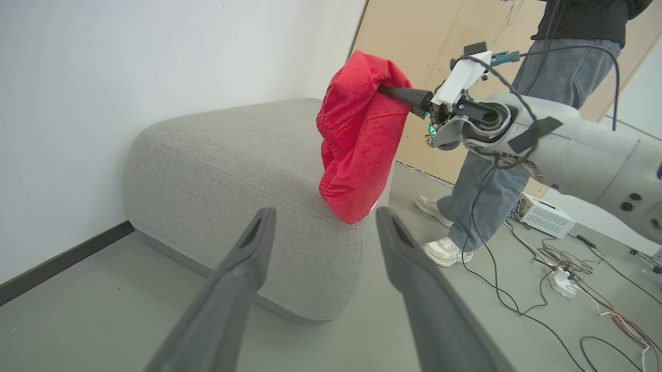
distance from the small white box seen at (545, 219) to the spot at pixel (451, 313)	2.071 meters.
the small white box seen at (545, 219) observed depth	1.606 meters.
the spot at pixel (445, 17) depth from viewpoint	1.566 meters.
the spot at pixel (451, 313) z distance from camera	0.062 meters.
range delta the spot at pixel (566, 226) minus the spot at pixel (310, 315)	1.062 meters.
